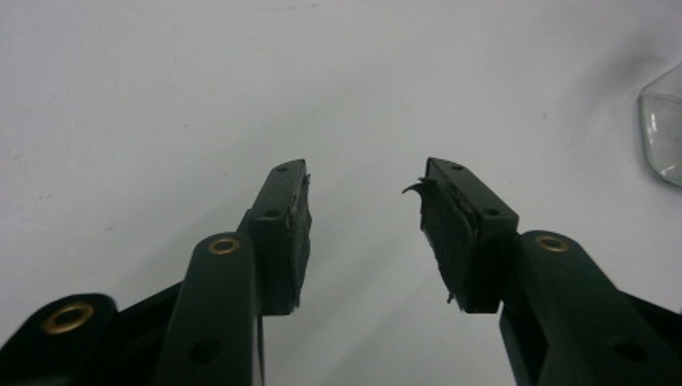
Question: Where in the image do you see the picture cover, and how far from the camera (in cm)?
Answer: I don't see a picture cover.

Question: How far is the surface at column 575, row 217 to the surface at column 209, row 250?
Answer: They're about 19.1 cm apart.

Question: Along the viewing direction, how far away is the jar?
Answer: That's 21.6 cm.

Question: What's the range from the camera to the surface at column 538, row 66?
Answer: Close to 22.2 cm.

